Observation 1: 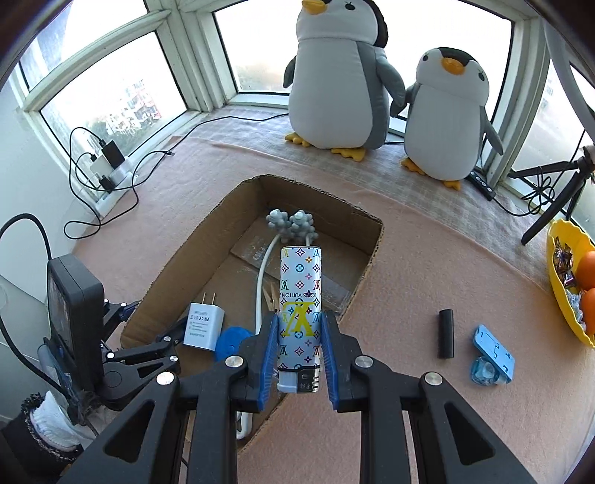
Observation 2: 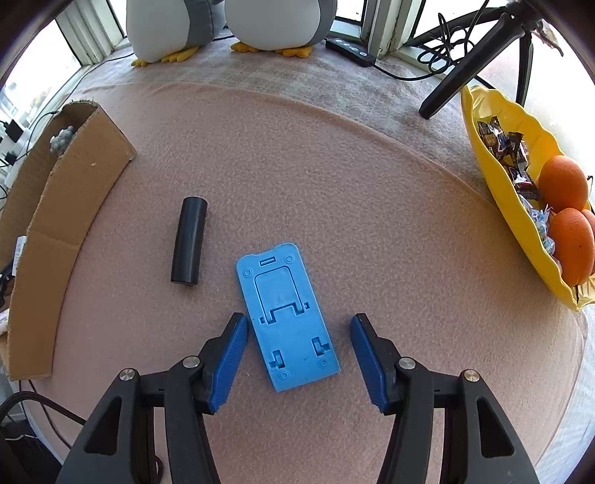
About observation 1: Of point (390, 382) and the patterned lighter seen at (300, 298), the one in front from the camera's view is point (390, 382).
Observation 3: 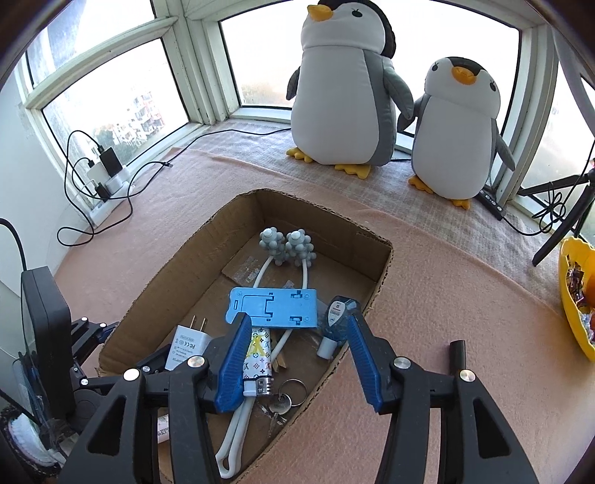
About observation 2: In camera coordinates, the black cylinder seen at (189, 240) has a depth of 12.1 centimetres.
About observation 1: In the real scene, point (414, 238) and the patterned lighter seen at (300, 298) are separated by 20.7 centimetres, point to point.
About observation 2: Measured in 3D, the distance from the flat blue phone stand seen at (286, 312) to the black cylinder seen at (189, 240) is 6.8 centimetres.
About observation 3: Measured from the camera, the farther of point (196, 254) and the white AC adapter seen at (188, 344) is point (196, 254).
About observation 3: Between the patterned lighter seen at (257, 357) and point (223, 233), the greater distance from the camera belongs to point (223, 233).
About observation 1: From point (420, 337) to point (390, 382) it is 17.4 centimetres.
